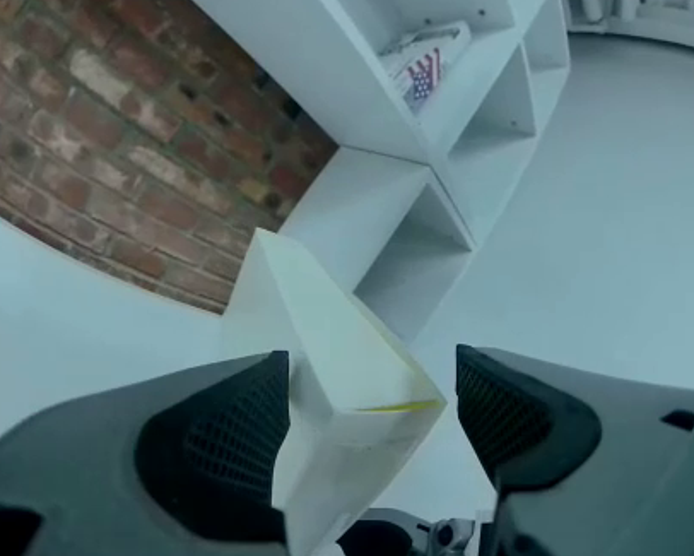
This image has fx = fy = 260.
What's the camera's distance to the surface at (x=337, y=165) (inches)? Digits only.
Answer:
17
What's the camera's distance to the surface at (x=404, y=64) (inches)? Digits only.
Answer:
13
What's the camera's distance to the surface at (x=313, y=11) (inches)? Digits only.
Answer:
6
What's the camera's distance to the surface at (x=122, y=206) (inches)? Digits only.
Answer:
14
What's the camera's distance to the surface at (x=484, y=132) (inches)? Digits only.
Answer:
22
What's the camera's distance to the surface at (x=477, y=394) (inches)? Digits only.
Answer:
3
